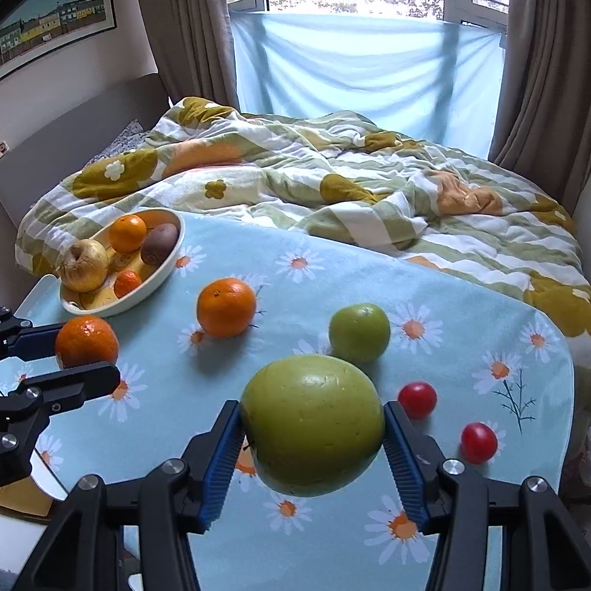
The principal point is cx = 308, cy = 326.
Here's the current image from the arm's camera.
Estimate where the large green apple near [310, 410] is relative to the camera in 3D, returning x, y, z in m with axes x right, y down, z forward. (0.000, 0.024, 0.093)
